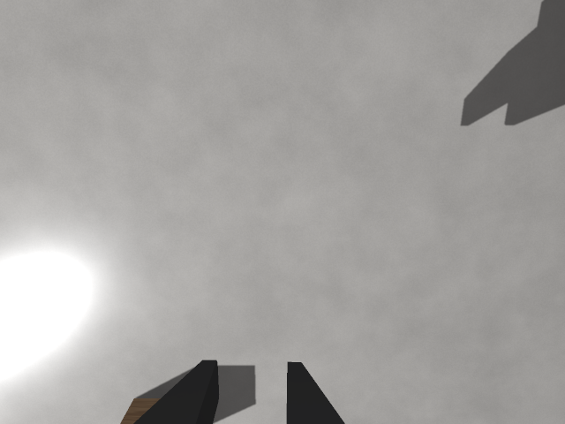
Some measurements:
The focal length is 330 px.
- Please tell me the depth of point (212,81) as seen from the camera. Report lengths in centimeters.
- Close to 18.8 centimetres.
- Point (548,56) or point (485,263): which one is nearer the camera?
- Should be point (548,56).
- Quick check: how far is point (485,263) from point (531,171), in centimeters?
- approx 6.3 centimetres
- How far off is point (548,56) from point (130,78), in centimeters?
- Close to 23.6 centimetres.
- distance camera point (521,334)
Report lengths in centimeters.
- Close to 22.7 centimetres.
